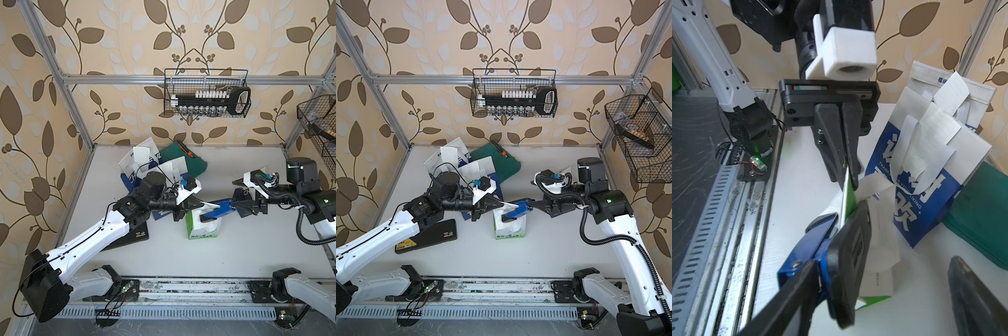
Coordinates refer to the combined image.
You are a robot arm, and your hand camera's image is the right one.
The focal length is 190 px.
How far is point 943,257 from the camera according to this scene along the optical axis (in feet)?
1.323

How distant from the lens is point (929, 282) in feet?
1.232

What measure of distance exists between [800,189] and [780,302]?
0.461 m

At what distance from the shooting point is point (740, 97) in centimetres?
48.0

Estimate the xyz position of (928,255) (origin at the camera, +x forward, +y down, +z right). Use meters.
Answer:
(0.408, 0.190, 0.206)

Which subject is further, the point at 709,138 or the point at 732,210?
the point at 709,138

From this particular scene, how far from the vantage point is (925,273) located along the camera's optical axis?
0.387m

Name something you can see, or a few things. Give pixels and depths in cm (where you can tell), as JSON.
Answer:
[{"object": "blue stapler", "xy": [808, 247]}, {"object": "white receipt", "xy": [881, 232]}, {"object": "navy-and-white bags", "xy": [911, 189], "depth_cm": 37.4}, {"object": "dark green case", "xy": [989, 220], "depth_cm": 39.0}]

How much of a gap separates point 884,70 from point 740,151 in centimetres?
58.3

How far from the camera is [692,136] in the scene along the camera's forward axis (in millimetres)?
652

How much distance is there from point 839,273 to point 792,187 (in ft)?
1.483

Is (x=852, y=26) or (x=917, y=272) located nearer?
(x=852, y=26)

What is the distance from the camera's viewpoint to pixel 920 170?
0.352 meters

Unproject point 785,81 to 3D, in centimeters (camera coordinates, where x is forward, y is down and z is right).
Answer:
(20.3, -8.1, -5.2)

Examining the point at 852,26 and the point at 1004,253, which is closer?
the point at 852,26

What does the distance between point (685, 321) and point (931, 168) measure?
483mm

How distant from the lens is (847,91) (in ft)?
0.703

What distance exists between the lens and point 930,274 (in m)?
0.384
